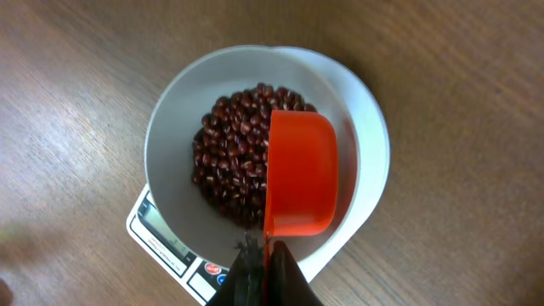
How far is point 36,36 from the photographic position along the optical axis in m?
0.285

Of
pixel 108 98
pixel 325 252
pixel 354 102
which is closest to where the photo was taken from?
pixel 354 102

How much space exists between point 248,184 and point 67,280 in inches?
10.16

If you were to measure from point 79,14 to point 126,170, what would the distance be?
162 millimetres

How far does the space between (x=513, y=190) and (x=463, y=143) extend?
45 mm

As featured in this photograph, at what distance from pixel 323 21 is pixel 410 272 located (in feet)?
0.664

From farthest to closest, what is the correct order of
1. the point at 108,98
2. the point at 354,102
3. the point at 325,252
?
the point at 108,98 > the point at 325,252 > the point at 354,102

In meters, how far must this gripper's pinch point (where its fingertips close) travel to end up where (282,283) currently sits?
0.032

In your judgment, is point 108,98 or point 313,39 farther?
point 108,98

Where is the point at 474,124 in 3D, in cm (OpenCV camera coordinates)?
(14.3, -2.0, 19.1)

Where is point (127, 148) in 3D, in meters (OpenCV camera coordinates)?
(-0.136, -0.004, 0.264)

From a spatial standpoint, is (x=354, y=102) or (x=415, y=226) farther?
(x=415, y=226)

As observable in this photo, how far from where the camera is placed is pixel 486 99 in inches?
7.42

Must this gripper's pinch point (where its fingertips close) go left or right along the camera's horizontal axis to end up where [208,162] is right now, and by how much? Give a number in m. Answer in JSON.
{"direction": "left", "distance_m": 0.040}

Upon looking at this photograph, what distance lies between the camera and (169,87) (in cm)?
15.2

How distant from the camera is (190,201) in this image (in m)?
0.178

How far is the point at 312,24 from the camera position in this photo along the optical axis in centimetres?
21.5

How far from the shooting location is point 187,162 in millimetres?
183

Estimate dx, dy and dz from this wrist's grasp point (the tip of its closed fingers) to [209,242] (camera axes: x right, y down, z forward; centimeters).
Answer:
(-3.5, 1.8, 6.8)

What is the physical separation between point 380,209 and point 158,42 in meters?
0.238

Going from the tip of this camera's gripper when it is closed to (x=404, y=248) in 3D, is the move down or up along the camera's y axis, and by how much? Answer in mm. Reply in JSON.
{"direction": "down", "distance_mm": 38}

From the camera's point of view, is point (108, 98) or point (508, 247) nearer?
point (508, 247)

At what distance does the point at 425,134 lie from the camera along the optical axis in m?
0.199

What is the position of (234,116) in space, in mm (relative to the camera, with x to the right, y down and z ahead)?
(-23, -23, 178)

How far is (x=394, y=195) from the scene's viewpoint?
20.6 cm

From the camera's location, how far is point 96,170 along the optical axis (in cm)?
27.4

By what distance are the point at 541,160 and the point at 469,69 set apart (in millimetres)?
76
